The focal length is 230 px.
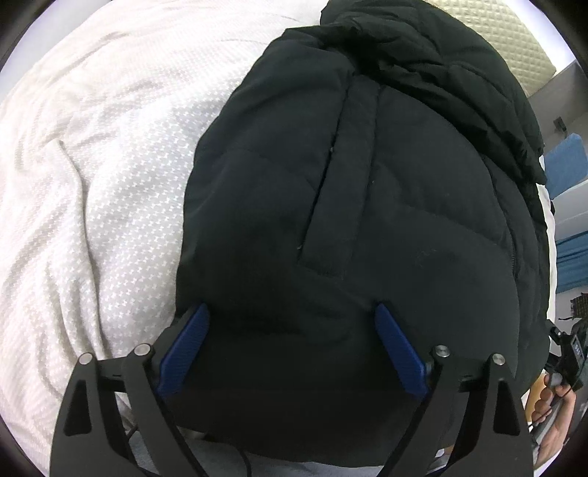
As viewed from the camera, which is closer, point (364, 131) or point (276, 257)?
point (276, 257)

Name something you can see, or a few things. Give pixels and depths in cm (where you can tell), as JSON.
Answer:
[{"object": "black padded jacket", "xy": [386, 206], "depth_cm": 12.9}, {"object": "cream quilted headboard", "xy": [511, 40]}, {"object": "thin dark cable", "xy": [243, 455]}, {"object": "bed", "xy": [92, 191]}]

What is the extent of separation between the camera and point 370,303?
4.44 inches

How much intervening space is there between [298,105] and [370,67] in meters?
0.14

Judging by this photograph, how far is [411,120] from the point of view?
0.525ft

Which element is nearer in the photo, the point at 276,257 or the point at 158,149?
the point at 276,257

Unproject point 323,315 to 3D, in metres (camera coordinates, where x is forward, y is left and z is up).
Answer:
(0.106, -0.015, -0.035)

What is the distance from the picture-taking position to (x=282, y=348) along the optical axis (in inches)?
3.97

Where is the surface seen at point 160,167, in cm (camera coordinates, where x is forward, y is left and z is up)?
(13.2, 9.1, 5.2)

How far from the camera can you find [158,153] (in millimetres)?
134

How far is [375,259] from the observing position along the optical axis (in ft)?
0.39

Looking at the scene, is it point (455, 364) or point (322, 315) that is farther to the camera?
point (322, 315)

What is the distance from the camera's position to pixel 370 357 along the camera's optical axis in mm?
99

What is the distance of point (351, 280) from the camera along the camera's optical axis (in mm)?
115

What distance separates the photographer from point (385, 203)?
0.13m

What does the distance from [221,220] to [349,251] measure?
0.218ft

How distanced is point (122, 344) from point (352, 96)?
23.7cm

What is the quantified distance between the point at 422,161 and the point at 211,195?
150mm
